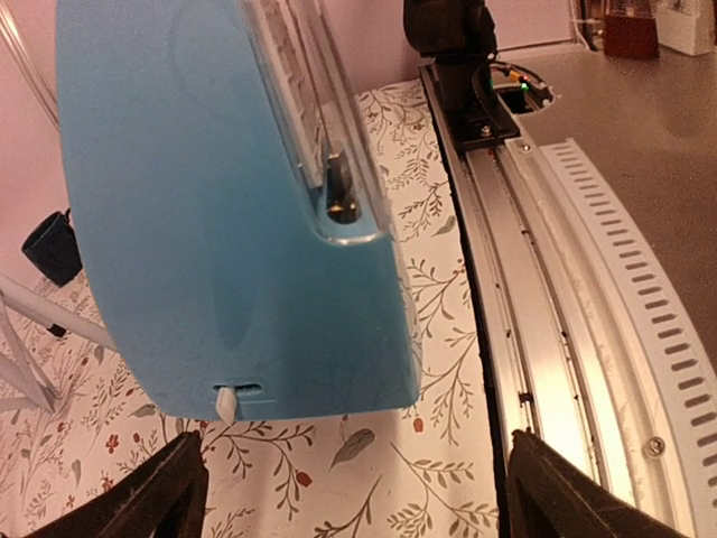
**Question:** From the camera, how far is the surface at [391, 444]? A rough figure will do.
**Answer:** 187 mm.

**Question:** How far is the surface at [123, 34] from me, looking through this camera? A rough figure will do.
**Answer:** 62 mm.

**Question:** From the camera, how far is the surface at [378, 74]? A rough figure will do.
**Answer:** 592 mm.

**Question:** How far away from the viewer does the surface at [287, 229] sit? A rough figure will do.
**Answer:** 84 mm.

**Question:** In this image, which is closer: the surface at [296, 316] or the surface at [536, 346]?
**Answer:** The surface at [296, 316].

**Question:** I want to know how far the surface at [152, 150] is from the camera. A rough figure will do.
**Answer:** 74 mm.

**Question:** Distance from the surface at [296, 316] to the surface at [378, 74]? A rough figure will do.
**Answer:** 600 mm.

